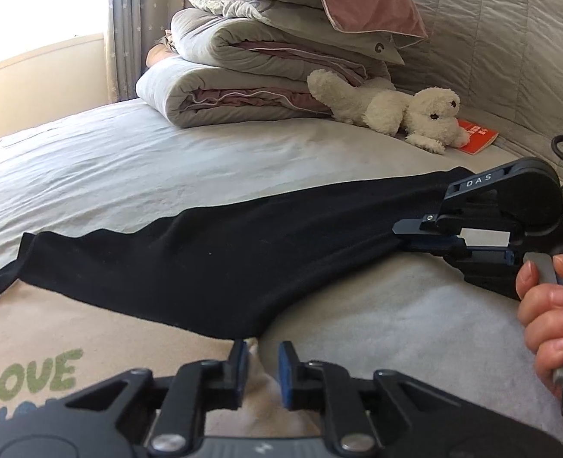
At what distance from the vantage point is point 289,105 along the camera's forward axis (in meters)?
0.692

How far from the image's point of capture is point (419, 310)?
0.194m

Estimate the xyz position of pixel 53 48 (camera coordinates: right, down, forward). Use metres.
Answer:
(-1.521, -1.329, 1.554)

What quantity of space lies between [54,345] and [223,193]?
0.758 feet

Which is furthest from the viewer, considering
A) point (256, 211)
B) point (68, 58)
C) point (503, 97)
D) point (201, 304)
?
point (68, 58)

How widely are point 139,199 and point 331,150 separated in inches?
11.26

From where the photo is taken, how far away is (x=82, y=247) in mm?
233

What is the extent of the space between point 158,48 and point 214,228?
1988 millimetres

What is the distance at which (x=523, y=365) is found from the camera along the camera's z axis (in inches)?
5.84

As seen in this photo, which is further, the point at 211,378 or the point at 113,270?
the point at 113,270

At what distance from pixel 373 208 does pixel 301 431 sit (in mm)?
239

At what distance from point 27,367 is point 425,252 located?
294 millimetres

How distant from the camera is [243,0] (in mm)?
578

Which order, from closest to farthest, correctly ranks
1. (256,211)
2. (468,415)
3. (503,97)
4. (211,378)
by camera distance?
(468,415) < (211,378) < (256,211) < (503,97)

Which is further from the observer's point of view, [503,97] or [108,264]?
[503,97]

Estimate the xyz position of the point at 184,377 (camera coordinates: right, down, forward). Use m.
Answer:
(-0.027, 0.041, 0.081)

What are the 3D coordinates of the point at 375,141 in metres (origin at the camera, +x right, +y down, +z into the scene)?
(0.163, -0.154, 0.530)

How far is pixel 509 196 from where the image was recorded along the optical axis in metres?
0.170

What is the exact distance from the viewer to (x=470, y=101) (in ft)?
2.251

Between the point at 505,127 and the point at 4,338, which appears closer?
the point at 4,338

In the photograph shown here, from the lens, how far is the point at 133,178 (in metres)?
0.381

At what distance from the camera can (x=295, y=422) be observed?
0.402ft

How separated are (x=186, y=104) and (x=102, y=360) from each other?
22.52 inches
